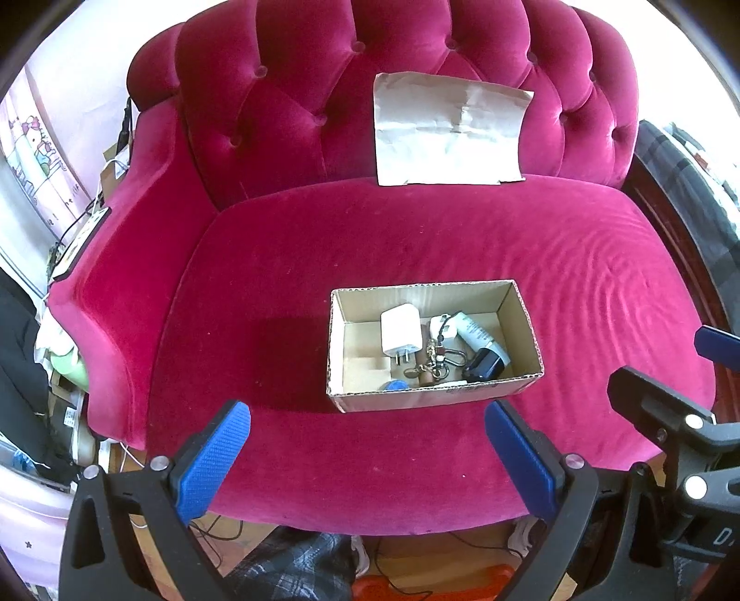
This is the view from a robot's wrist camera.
Prompt: Checking: how far is the spot at pixel column 311, row 174 from my camera right now? Tell me briefly.
Response: Around 52.5 centimetres.

Prompt: The pink sofa at pixel column 416, row 240 or the black cap at pixel column 484, row 366, which one's closer? Tell me briefly.
Response: The black cap is closer.

Prompt: Estimate depth: the cardboard box at pixel column 432, row 398. Tell me briefly.
Response: 27.0 centimetres from the camera.

Prompt: What is the depth value of the white charger at pixel column 400, row 328? Tell me briefly.
Response: Estimated at 31.3 centimetres.

Prompt: dist the cardboard box at pixel column 432, row 398 to the pink sofa at pixel column 416, row 240? Tell me briefly.
Response: Straight line: 24.8 centimetres.

